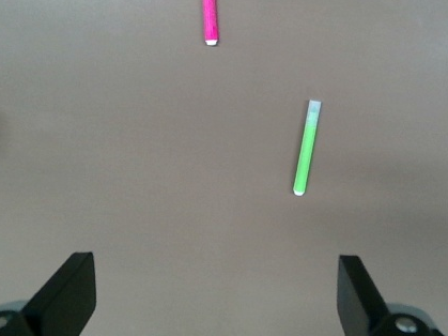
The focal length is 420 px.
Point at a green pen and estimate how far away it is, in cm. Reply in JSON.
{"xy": [313, 107], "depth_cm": 55.9}
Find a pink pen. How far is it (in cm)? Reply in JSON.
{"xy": [211, 35], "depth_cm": 53.9}
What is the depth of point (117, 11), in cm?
54.4
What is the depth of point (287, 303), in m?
0.609
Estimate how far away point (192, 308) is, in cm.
61.1
